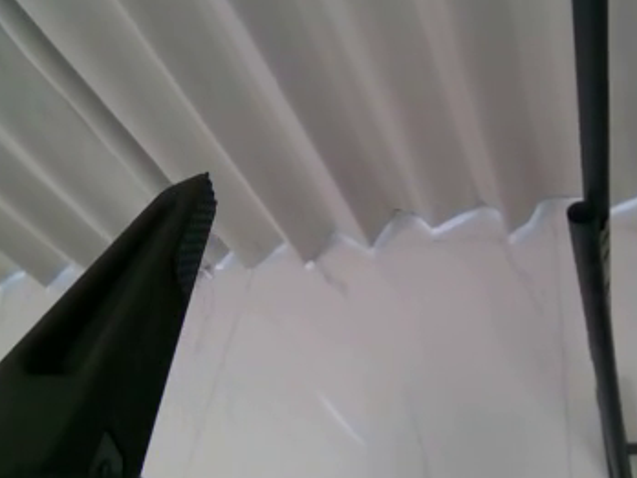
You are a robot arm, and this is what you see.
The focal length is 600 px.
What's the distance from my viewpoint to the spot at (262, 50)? 1.12m
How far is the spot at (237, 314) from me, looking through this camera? 1.57m
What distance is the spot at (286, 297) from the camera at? 1.54m
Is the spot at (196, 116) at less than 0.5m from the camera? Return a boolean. false
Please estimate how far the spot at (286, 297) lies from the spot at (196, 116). 0.53m
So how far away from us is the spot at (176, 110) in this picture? 1.27m
